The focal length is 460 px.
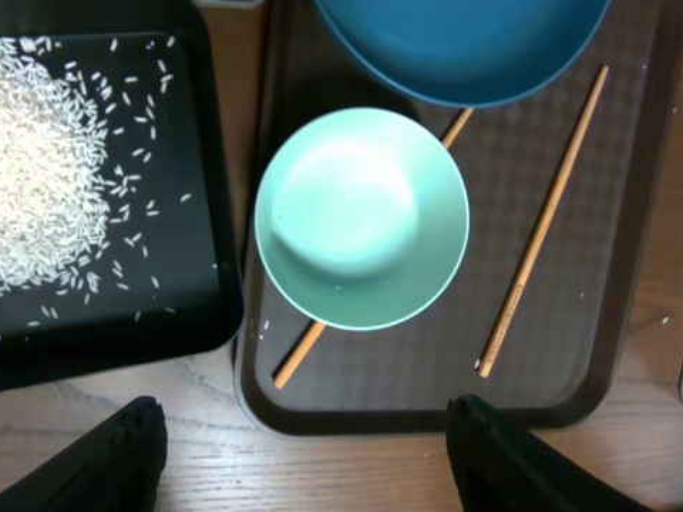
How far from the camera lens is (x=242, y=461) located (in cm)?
30.6

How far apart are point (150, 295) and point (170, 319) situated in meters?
0.02

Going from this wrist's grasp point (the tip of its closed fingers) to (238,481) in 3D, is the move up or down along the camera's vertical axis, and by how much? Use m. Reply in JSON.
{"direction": "down", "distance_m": 0.119}

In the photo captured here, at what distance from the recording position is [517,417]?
0.37 metres

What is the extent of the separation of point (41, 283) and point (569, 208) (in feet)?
1.19

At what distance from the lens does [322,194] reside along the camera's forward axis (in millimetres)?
288

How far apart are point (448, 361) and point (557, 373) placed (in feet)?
0.33

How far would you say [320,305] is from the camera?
269 millimetres

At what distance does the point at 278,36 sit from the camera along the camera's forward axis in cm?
26.9

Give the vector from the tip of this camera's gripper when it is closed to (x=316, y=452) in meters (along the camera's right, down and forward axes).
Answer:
(-0.009, 0.105, 0.229)

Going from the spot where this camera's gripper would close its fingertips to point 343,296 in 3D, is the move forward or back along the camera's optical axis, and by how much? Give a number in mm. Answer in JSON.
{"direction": "forward", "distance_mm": 193}

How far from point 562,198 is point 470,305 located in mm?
106

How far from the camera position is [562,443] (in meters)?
0.40

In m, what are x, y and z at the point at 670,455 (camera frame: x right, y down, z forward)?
(0.297, 0.181, 0.441)

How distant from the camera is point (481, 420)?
84 mm

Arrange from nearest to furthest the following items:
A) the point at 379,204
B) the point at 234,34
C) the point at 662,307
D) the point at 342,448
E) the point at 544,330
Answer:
the point at 234,34 < the point at 379,204 < the point at 342,448 < the point at 544,330 < the point at 662,307

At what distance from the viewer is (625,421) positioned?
0.42m

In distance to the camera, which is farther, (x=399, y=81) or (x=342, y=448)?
(x=342, y=448)

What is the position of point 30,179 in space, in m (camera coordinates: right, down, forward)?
(-0.166, -0.041, 0.233)

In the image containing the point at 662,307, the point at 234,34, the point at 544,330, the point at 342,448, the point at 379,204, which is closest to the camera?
the point at 234,34

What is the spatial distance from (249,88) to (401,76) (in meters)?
0.09

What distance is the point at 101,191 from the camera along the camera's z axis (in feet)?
0.82

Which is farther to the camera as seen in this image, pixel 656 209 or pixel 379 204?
pixel 656 209

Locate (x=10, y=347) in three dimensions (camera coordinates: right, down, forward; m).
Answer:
(-0.187, 0.052, 0.245)

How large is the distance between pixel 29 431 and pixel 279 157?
0.22m

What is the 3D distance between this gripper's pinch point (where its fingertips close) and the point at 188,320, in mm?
198

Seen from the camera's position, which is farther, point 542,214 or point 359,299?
point 542,214
